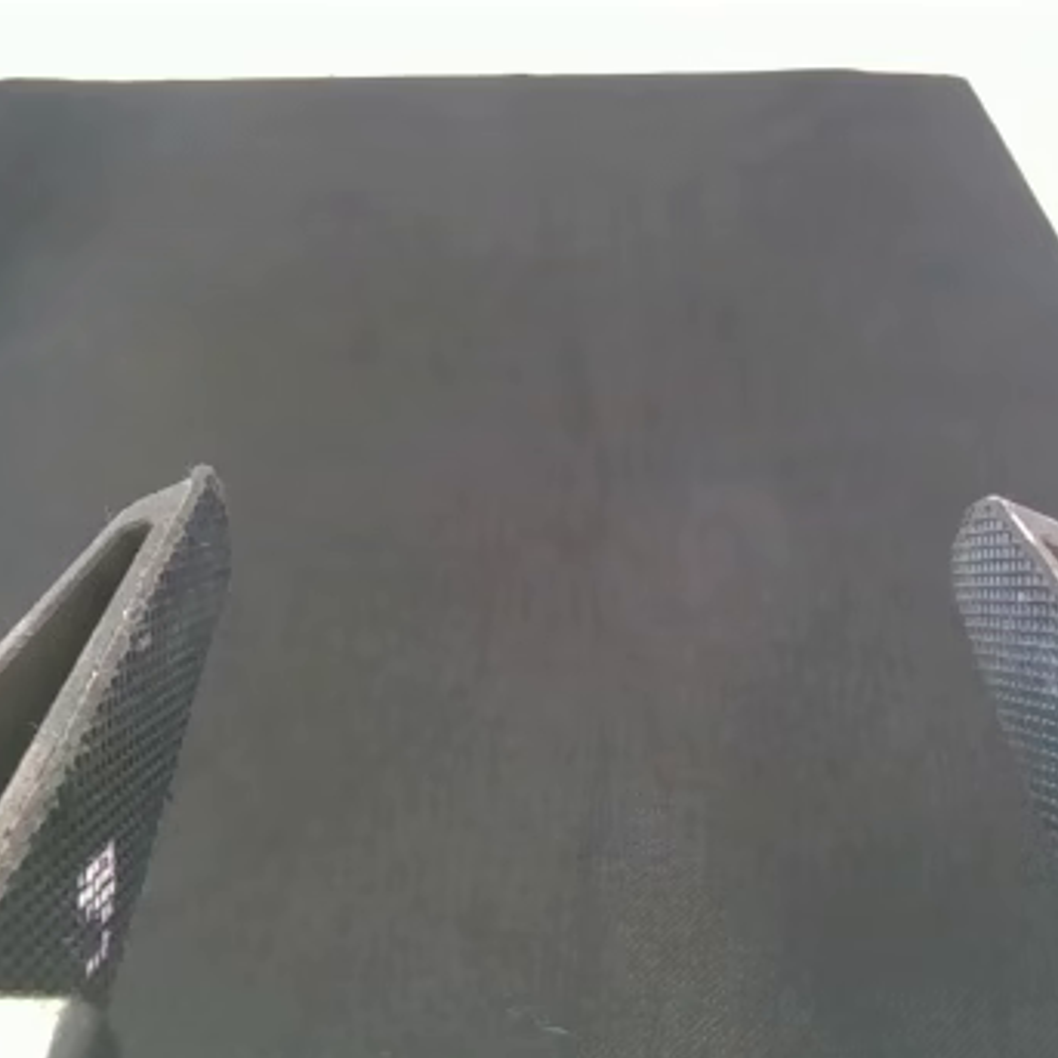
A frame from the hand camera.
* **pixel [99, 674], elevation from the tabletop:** 8 inches.
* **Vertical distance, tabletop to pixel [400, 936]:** 0 inches.
